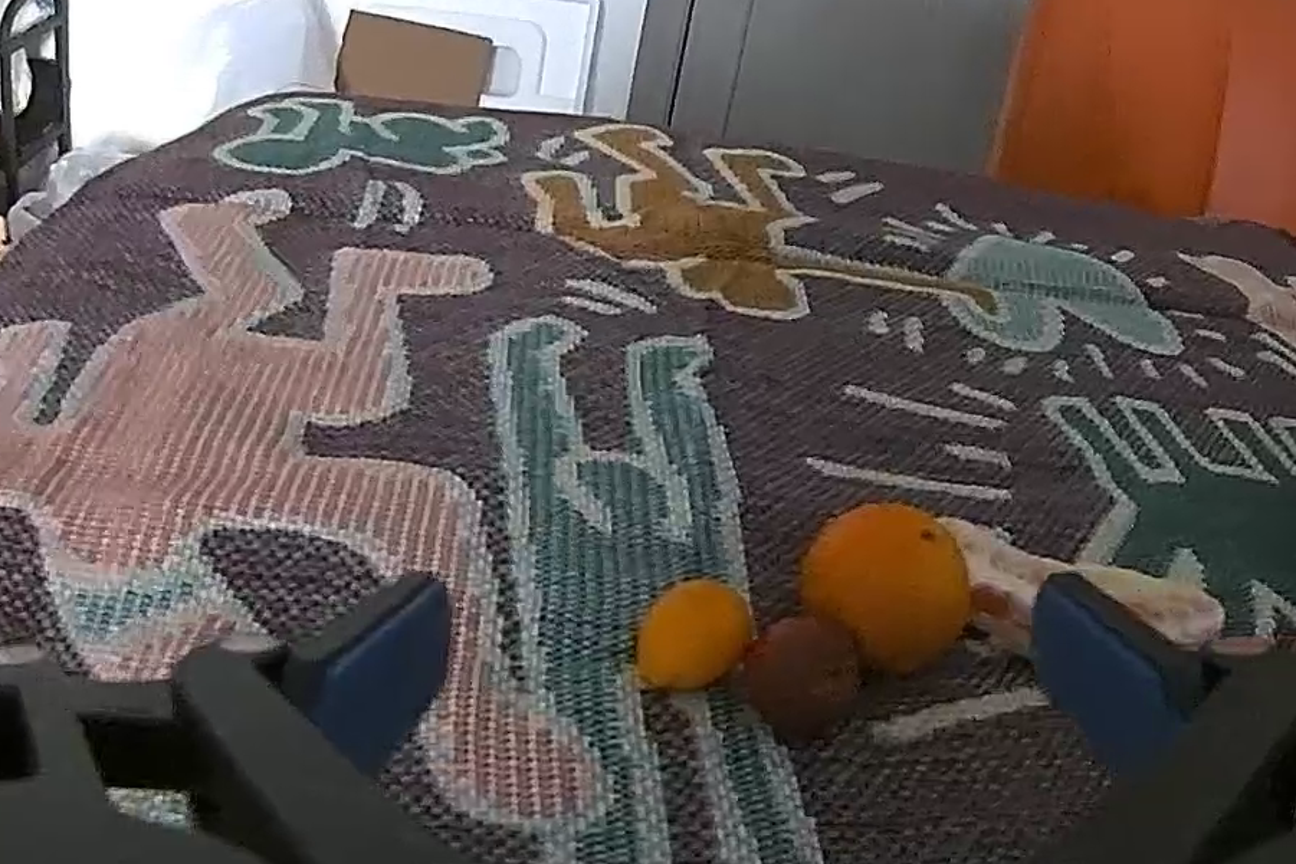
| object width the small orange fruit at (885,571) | 0.041m. |
